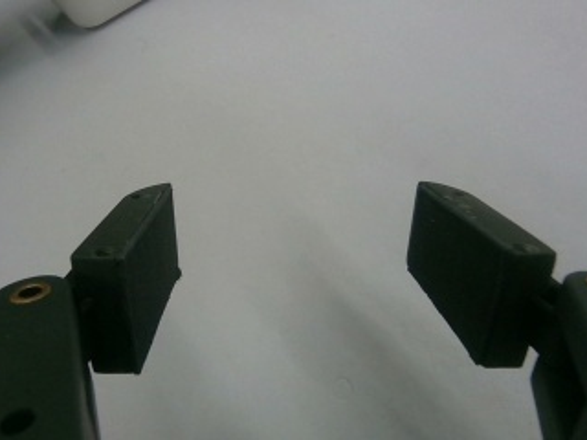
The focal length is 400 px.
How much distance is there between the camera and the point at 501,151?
0.177 metres

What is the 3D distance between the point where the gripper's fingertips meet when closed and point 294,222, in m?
0.062

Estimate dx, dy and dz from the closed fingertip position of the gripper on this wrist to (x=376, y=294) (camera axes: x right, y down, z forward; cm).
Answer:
(3.0, 1.9, 3.6)

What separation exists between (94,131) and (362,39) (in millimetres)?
174

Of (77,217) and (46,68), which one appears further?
(46,68)

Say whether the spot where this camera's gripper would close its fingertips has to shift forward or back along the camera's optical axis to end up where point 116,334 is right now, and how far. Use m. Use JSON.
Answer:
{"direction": "back", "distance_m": 0.038}

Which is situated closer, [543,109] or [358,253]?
[358,253]

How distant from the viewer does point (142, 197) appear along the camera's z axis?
0.326 ft

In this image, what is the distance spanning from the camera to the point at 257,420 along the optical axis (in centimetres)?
13.0

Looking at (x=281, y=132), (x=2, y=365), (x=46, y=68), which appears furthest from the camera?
(x=46, y=68)

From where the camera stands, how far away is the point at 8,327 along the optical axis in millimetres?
61

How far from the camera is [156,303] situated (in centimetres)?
9.0

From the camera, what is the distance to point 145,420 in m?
0.135

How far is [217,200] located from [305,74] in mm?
98

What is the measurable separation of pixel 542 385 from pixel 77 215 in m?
0.206

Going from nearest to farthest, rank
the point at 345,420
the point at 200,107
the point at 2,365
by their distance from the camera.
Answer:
the point at 2,365 → the point at 345,420 → the point at 200,107

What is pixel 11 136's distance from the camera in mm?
258

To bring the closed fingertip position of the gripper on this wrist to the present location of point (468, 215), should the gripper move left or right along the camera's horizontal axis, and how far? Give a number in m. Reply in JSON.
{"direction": "right", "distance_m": 0.036}

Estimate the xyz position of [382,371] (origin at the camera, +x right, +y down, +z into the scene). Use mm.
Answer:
(29, 50, 133)

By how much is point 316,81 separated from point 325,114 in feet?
0.094

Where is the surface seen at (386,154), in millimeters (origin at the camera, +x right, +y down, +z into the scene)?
(42, -30, 187)

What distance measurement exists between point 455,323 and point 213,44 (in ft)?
0.819

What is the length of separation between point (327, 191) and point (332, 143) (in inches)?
1.17

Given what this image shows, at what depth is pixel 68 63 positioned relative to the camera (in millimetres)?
301

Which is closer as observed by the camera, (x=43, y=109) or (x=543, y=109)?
(x=543, y=109)

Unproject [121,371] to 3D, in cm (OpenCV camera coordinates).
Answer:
(-3.4, 3.0, 7.7)

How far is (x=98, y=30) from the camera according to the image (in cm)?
32.3
